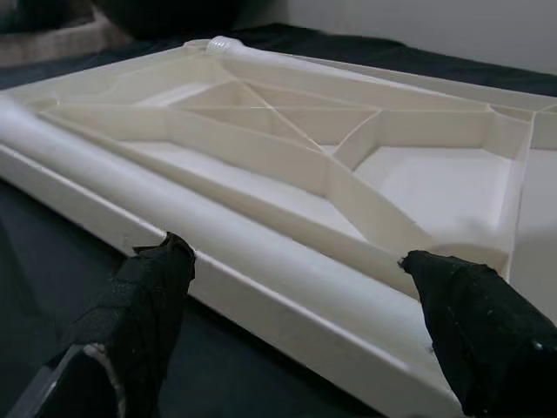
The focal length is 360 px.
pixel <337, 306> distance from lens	133 mm.
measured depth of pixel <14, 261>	206 mm.
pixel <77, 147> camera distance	228 mm.
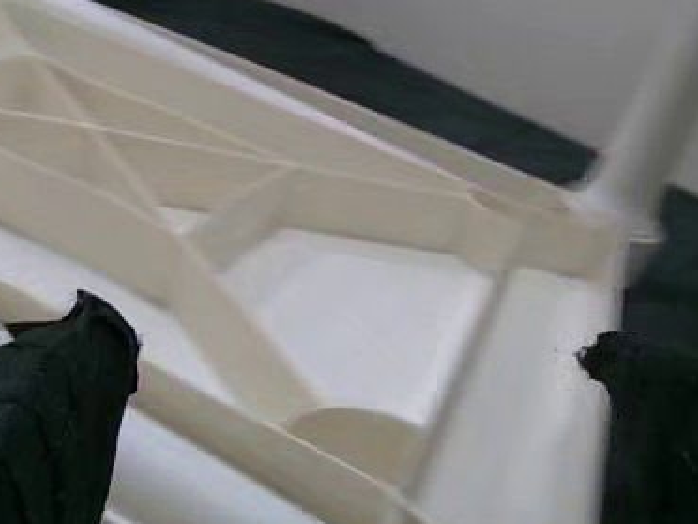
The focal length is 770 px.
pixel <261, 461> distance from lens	193 mm.
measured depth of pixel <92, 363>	89 mm.
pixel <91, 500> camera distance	86 mm.
